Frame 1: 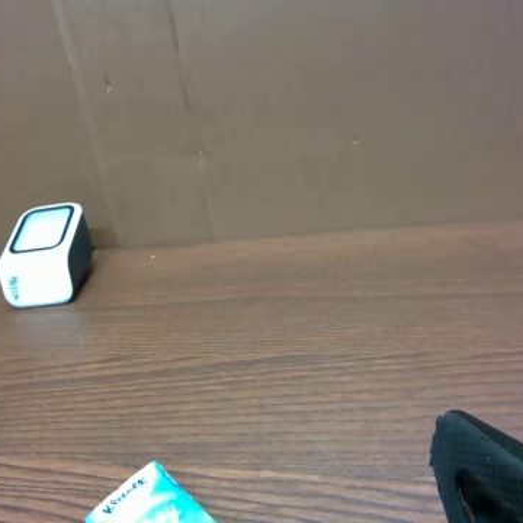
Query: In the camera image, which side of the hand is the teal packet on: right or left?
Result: left
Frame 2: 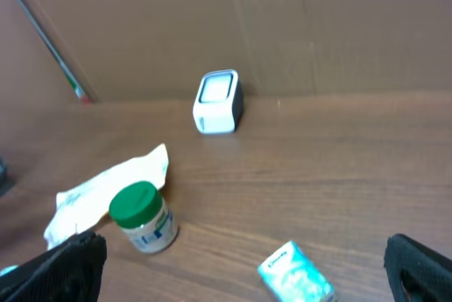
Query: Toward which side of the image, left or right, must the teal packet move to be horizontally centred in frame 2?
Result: left
